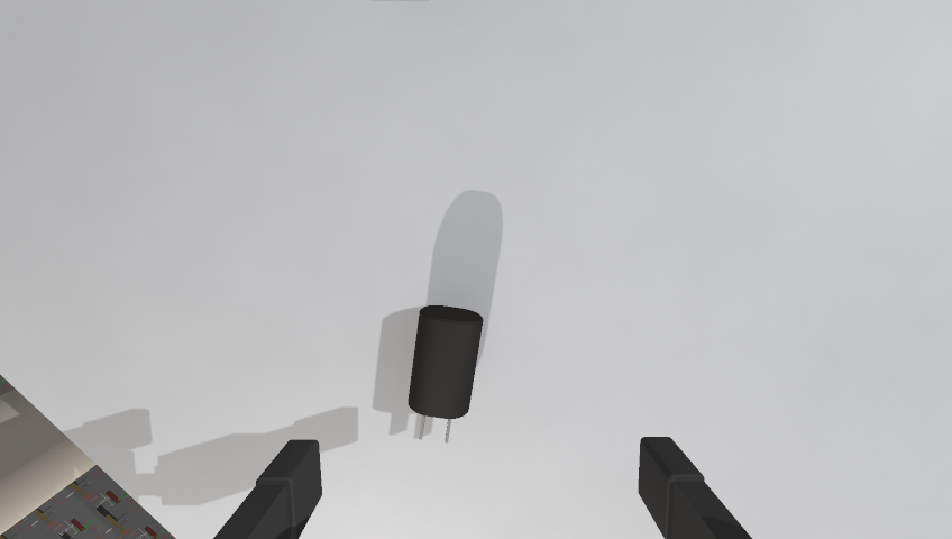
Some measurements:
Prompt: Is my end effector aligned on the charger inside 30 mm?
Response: Yes.

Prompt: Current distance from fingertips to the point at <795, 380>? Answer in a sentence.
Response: The gap between the jaw tips and the point at <795, 380> is about 186 mm.

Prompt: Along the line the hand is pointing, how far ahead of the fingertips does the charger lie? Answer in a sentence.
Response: Moving straight along its axis, the tool tip reaches the level of the charger after 69 mm.

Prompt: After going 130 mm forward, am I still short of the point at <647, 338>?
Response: No.

